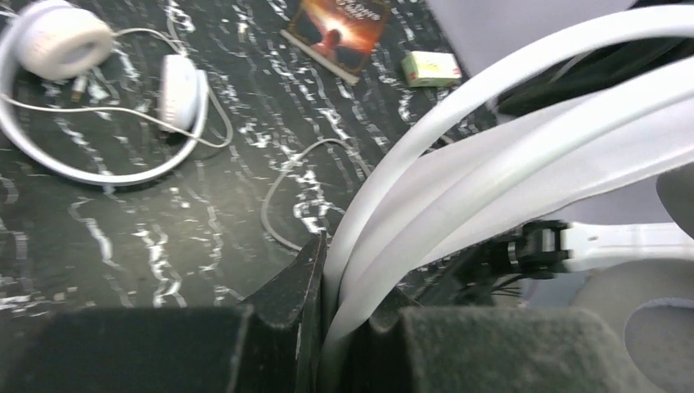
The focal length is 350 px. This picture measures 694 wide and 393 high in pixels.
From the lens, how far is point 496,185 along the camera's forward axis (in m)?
0.075

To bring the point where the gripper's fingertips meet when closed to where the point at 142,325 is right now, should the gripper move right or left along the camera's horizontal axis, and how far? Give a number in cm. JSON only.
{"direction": "left", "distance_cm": 1.6}

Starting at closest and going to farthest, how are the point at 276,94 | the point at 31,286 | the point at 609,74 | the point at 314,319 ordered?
the point at 314,319
the point at 609,74
the point at 31,286
the point at 276,94

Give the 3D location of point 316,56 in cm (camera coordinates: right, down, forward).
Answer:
(-4.0, -23.7, 58.0)

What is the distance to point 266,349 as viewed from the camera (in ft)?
0.136

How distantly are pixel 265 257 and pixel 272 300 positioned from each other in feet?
1.276

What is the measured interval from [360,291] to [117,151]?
0.425 metres

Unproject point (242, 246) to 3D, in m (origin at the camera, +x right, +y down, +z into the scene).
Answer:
(-0.124, 0.059, 0.448)

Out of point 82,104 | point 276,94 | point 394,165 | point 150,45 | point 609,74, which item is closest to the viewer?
point 394,165

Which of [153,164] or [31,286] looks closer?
[31,286]

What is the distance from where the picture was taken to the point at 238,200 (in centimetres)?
46.1

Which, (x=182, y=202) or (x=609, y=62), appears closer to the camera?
(x=609, y=62)

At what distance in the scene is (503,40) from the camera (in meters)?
0.734

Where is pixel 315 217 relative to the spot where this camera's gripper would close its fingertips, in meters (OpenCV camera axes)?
(-0.034, 0.007, 0.359)

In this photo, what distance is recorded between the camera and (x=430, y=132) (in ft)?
0.305

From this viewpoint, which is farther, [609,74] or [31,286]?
[31,286]

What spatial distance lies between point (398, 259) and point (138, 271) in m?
0.391

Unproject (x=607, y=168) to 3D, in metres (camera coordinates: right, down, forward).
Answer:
(0.064, -0.008, 0.084)

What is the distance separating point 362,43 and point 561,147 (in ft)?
2.024

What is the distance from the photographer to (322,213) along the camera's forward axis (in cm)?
51.6

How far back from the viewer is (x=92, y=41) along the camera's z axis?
37.8cm

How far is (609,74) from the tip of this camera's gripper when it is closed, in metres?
0.216

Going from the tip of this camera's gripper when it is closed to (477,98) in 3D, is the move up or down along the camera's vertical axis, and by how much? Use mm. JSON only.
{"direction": "up", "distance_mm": 44}

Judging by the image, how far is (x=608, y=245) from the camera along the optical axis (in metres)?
0.485

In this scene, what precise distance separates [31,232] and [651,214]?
0.985 meters

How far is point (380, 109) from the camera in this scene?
0.627 meters

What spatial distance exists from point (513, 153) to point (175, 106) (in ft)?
1.291
